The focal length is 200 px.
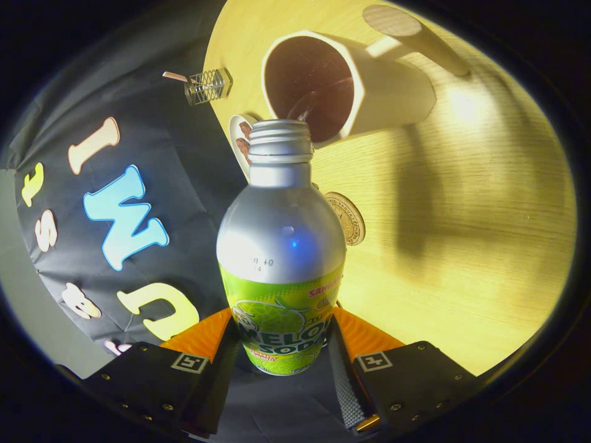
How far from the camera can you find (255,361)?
0.388ft

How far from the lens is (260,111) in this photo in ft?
1.102

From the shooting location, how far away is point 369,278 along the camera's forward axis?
13.74 inches

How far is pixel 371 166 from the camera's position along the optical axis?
0.222 meters

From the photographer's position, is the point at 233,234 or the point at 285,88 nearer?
the point at 233,234

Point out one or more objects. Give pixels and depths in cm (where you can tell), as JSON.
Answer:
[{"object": "silver bottle", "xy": [281, 234], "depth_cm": 7.4}, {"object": "small white dish", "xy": [239, 138], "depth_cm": 47.4}, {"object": "round coaster", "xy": [347, 216], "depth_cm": 31.3}, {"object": "white cup", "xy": [377, 91]}, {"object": "small wire-mesh holder", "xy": [207, 85]}, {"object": "light wooden table", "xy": [468, 234]}]

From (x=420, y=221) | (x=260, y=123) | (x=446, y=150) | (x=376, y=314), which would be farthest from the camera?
(x=376, y=314)

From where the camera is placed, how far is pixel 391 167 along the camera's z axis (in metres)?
0.198

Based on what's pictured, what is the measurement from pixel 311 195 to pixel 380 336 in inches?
3.82

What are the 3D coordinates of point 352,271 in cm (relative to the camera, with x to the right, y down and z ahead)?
(11.7, 11.6, 38.9)

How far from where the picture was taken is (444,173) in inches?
5.83

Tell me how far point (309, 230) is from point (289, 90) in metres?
0.124

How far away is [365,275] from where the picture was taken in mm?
357

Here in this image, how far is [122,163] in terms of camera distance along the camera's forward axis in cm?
49.3

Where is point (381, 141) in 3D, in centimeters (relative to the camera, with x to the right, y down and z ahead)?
(9.4, -10.0, 18.9)

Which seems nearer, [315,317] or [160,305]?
[315,317]

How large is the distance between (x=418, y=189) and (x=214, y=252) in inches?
25.56

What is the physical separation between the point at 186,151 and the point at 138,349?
711 millimetres
